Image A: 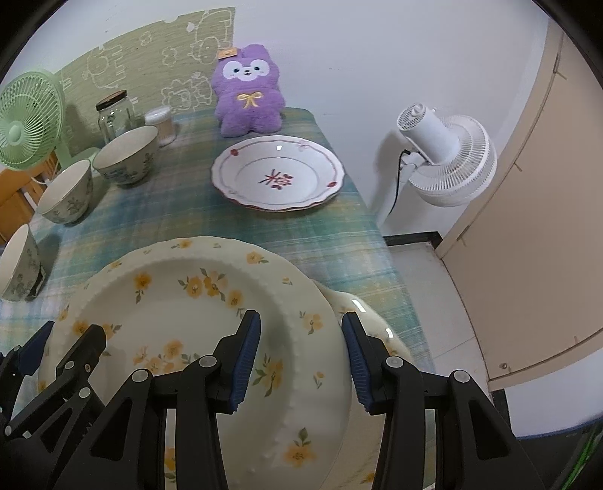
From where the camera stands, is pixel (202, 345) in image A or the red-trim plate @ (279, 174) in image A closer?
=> pixel (202, 345) in image A
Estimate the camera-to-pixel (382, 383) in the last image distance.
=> approximately 2.8 in
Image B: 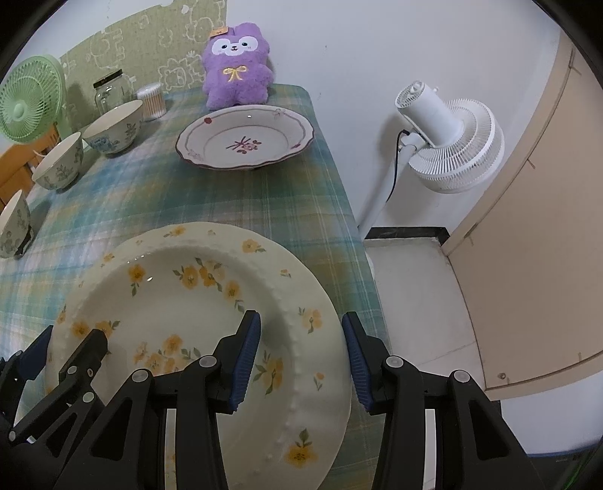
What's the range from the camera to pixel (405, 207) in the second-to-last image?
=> approximately 37.4 in
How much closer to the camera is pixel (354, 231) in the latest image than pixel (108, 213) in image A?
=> 1.7 in
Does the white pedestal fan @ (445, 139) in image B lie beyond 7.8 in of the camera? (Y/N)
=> Y
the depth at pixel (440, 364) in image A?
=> approximately 34.0 in
